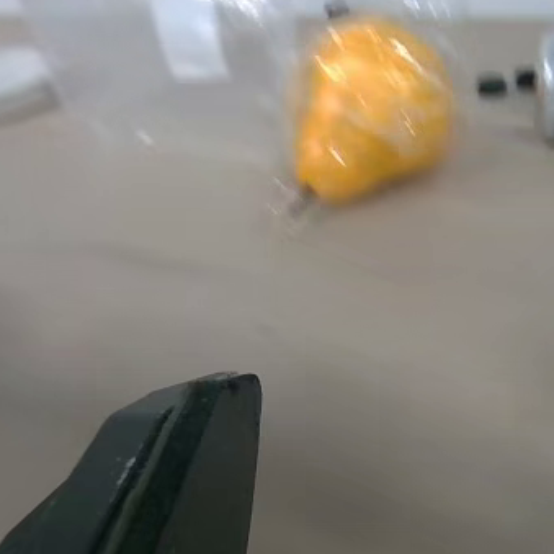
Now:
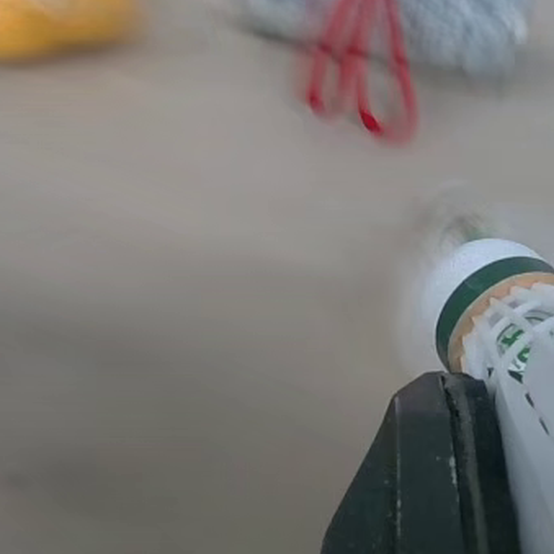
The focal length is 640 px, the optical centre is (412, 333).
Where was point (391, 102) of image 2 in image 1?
out of view
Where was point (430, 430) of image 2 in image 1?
on the gripper
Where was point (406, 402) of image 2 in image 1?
on the gripper
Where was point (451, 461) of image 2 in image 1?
on the gripper
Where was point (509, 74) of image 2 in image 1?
out of view
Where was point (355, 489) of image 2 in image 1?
on the gripper
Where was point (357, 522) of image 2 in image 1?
on the gripper
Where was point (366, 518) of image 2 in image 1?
on the gripper
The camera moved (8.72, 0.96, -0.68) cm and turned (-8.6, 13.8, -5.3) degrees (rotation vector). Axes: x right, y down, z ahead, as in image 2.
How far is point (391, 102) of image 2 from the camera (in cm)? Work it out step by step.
Same point in image 1: out of view, so can't triangulate
Depth ~ 29.4 cm
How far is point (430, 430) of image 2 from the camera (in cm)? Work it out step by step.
Same point in image 1: it moves with the camera, so can't triangulate
Depth ~ 7.1 cm
